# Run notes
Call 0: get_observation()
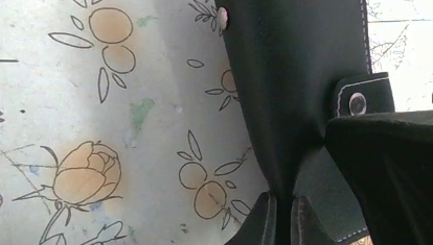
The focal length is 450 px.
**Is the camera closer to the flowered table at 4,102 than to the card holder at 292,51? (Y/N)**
Y.

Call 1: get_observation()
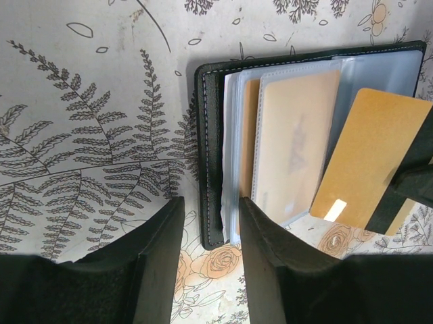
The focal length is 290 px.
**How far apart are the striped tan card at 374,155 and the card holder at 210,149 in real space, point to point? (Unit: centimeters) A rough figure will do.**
9

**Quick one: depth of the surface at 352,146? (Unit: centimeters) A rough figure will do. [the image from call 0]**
13

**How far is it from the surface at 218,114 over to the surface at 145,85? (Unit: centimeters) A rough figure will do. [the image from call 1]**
3

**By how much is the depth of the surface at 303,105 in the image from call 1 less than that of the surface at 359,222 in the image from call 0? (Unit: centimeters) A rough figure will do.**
2

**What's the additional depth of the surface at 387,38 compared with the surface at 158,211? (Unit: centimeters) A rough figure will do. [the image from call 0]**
8

